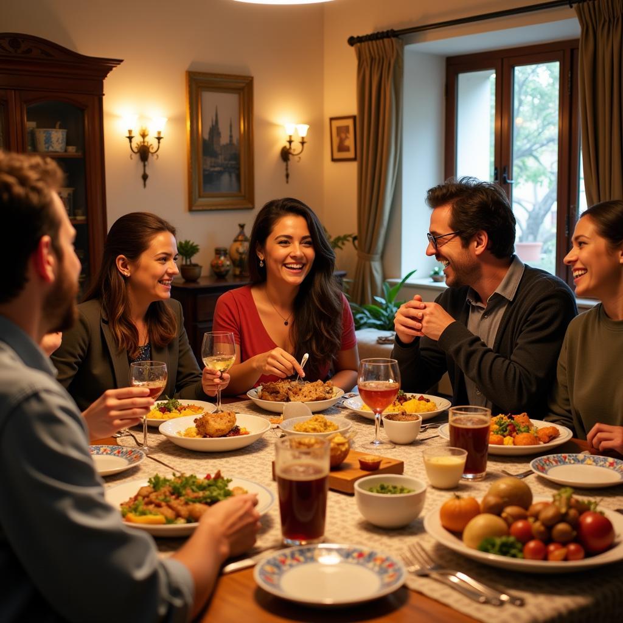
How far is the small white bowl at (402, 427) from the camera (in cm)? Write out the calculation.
Opposite edges: (383, 424), (421, 424)
Actual size ≈ 9.6 cm
Size in the image = 421 − 383 = 38 px
Focal length ≈ 820 px
Depth = focal length × actual size ÷ size in the image = 820 × 9.6 ÷ 38 = 207.2 cm
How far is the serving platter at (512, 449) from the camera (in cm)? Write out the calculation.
Opposite edges: (441, 437), (572, 431)
Actual size ≈ 31.0 cm
Size in the image = √((572 − 441)² + (437 − 431)²) = 131 px
Depth = focal length × actual size ÷ size in the image = 820 × 31.0 ÷ 131 = 194.0 cm
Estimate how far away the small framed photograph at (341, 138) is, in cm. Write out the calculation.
Opposite edges: (342, 116), (343, 162)
Actual size ≈ 37.0 cm
Size in the image = √((343 − 342)² + (162 − 116)²) = 46 px
Depth = focal length × actual size ÷ size in the image = 820 × 37.0 ÷ 46 = 659.6 cm
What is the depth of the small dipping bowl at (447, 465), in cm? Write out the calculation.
Opposite edges: (422, 460), (466, 460)
Actual size ≈ 8.8 cm
Size in the image = 466 − 422 = 44 px
Depth = focal length × actual size ÷ size in the image = 820 × 8.8 ÷ 44 = 164.0 cm
